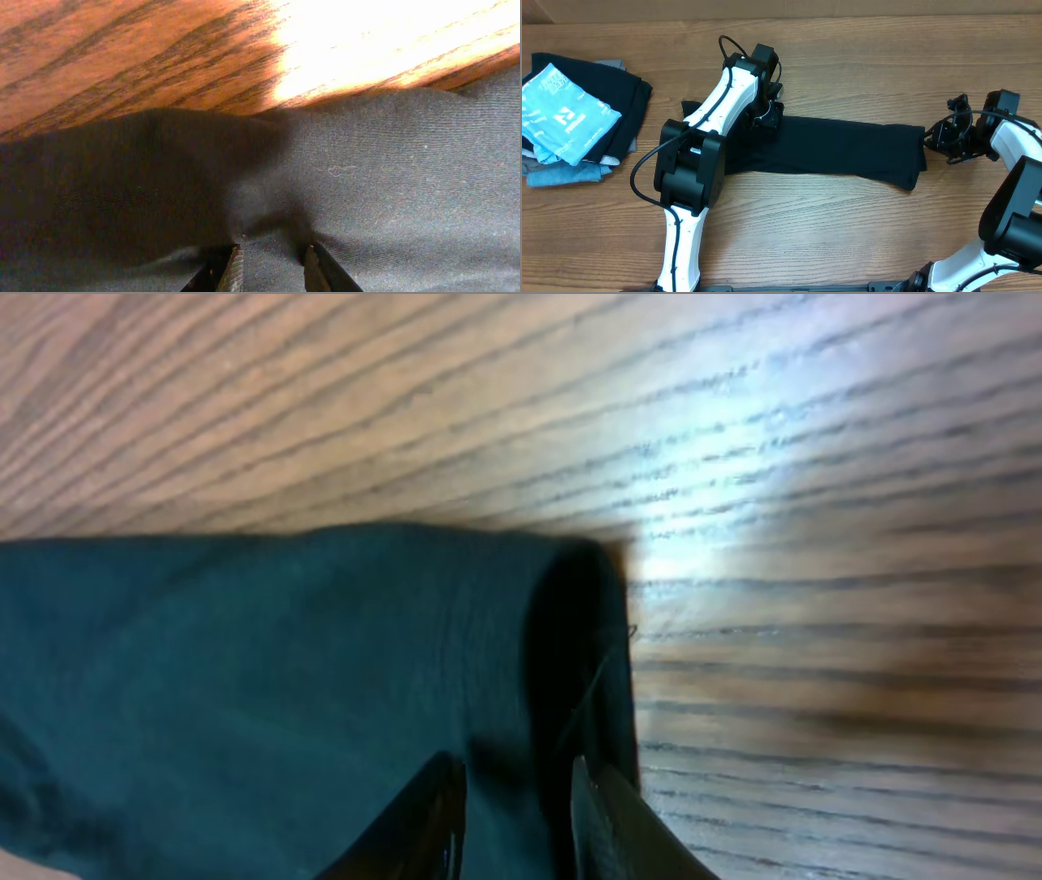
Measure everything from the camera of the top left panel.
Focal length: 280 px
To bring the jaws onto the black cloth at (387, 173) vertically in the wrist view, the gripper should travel 0.03 meters up.
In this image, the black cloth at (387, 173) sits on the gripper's right.
